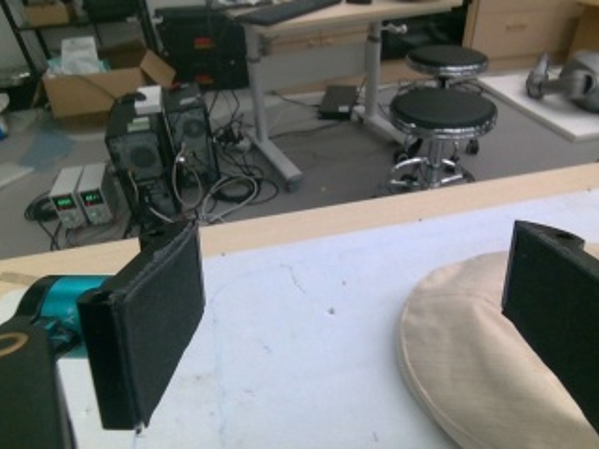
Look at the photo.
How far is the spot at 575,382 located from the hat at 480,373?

About 6.3 inches

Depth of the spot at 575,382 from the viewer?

About 3.0 inches

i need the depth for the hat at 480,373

About 8.7 inches

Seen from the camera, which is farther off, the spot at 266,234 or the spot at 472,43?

The spot at 472,43

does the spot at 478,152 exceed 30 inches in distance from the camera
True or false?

True

